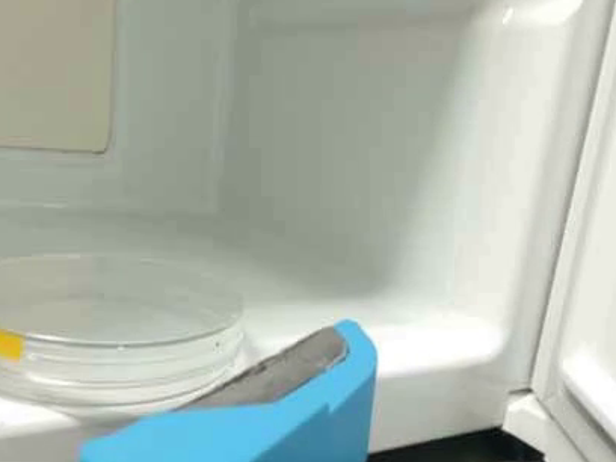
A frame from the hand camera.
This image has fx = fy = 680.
Query: Tell me the distance from the viewpoint to the spot at <23, 49>.
Result: ~36.9 centimeters.
Query: Okay, how far behind the spot at <471, 334> does the spot at <165, 144> sit?
Result: ~15.9 centimeters.
Query: the depth at the spot at <261, 130>?
Result: ~39.9 centimeters.
